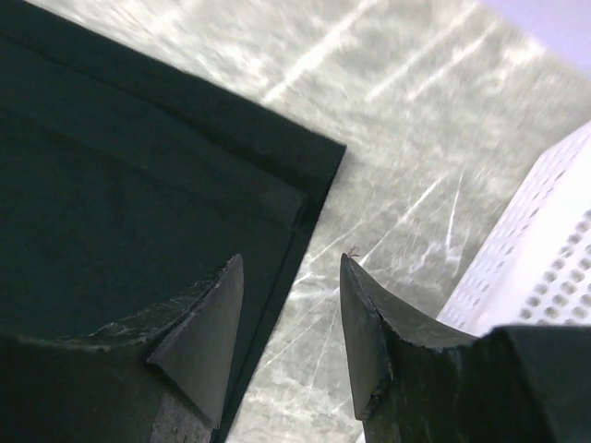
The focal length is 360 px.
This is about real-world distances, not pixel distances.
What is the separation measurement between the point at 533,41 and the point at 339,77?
125 mm

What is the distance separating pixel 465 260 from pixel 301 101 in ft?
0.483

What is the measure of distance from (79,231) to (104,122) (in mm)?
70

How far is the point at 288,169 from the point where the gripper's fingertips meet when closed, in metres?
0.087

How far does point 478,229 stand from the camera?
0.234 meters

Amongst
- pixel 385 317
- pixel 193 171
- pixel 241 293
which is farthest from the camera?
pixel 193 171

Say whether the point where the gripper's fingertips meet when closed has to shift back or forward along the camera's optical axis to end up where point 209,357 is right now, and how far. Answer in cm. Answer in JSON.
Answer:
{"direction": "back", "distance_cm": 5.2}

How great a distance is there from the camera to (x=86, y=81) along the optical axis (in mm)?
217

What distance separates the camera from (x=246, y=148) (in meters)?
0.222

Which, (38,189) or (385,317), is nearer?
(385,317)

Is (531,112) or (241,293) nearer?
(241,293)

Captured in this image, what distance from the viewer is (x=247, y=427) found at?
0.785 ft

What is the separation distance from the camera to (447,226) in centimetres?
23.4

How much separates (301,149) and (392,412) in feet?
0.565

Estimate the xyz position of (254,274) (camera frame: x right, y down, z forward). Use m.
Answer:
(-0.031, 0.035, 0.232)

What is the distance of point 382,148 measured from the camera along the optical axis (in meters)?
0.229

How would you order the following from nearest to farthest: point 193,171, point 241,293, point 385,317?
point 385,317 → point 241,293 → point 193,171

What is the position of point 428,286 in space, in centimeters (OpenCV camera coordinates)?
(8.2, 4.4, 23.6)

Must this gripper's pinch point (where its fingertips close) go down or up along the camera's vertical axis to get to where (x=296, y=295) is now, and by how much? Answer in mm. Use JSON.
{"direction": "down", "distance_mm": 31}

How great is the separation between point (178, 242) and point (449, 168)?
17.8 centimetres

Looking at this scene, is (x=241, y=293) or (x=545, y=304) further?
(x=545, y=304)

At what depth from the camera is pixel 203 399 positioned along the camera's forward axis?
0.304 feet

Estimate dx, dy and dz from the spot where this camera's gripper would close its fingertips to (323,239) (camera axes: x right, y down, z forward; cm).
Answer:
(1.9, -0.6, 8.3)

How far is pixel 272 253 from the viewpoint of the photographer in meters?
0.231

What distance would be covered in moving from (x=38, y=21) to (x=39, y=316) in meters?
0.181

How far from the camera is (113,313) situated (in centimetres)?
23.1

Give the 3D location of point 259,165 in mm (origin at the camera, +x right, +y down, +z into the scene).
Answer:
(-27, -33, 223)
